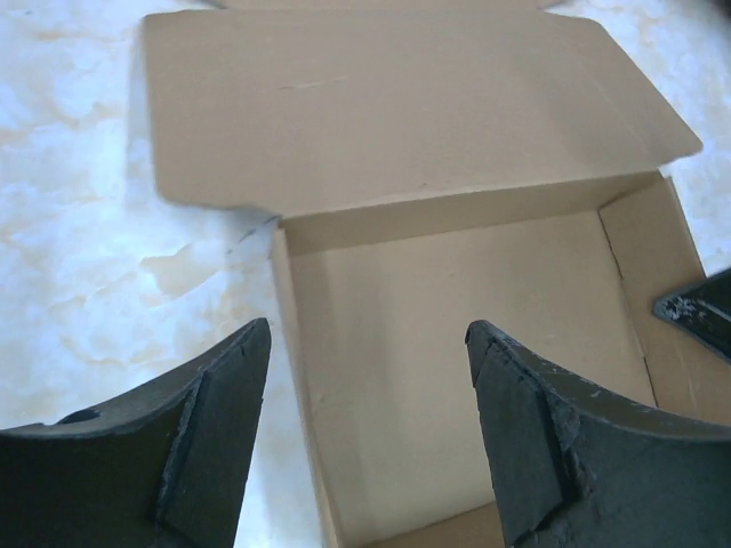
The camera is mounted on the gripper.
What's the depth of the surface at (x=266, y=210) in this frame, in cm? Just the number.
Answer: 23.6
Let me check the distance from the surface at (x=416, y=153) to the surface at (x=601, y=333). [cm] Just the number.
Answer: 19.5
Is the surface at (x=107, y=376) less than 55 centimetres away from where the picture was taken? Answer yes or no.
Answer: yes
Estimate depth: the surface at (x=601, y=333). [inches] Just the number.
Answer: 12.8
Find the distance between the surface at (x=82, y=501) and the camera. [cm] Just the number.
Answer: 5.7
